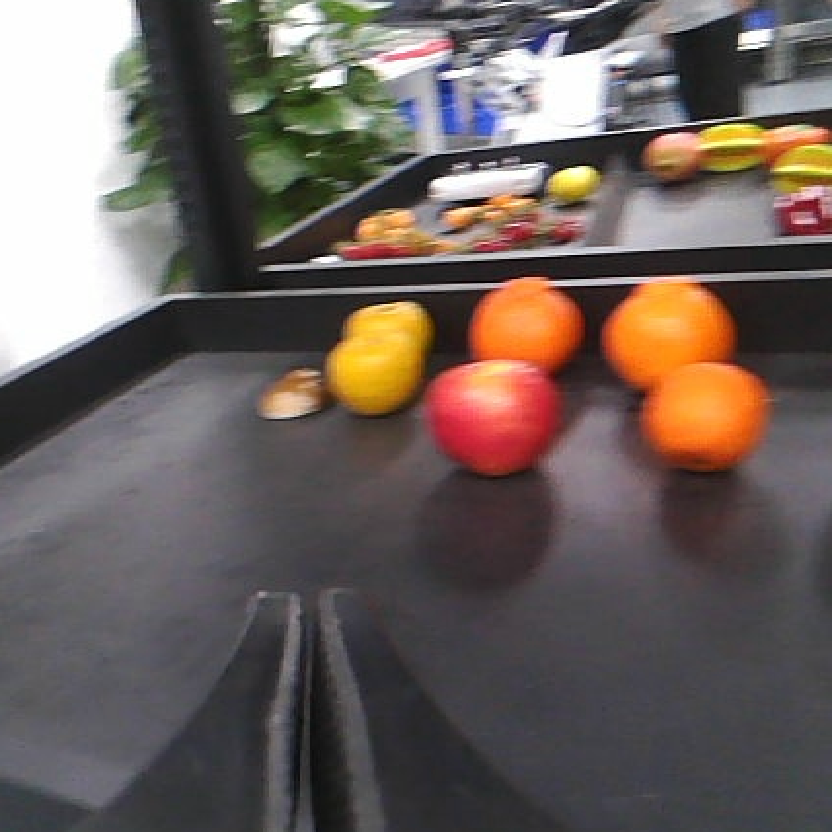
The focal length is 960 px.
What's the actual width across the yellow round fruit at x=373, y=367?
Just about 9.0 centimeters.

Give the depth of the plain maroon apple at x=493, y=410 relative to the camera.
It's roughly 70.7 centimeters from the lens.

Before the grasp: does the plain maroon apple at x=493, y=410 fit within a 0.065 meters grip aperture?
no

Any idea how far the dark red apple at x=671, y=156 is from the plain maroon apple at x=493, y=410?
Just about 98.0 centimeters.

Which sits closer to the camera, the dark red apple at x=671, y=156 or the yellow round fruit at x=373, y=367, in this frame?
I'd say the yellow round fruit.

